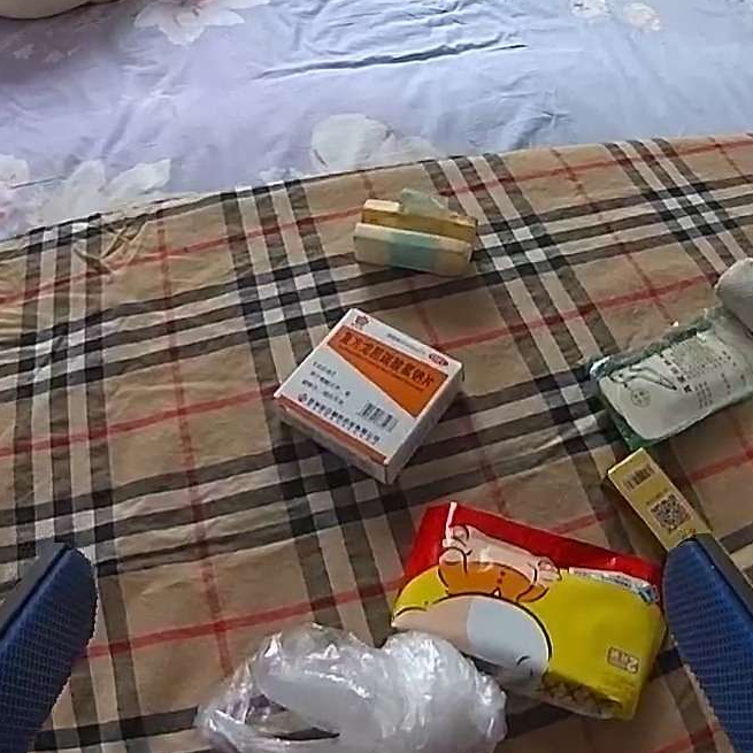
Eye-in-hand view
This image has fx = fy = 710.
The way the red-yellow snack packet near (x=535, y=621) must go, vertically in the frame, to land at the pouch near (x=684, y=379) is up.
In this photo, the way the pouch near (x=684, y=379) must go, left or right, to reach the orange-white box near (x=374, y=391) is left.
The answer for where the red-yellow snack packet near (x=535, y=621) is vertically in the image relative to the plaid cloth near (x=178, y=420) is down.
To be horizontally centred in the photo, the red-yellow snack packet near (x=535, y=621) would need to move left.
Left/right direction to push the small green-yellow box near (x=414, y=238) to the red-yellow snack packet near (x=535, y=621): right.
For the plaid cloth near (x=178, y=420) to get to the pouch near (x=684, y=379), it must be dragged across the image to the right.
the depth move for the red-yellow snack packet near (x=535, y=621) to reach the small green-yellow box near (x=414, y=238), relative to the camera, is farther
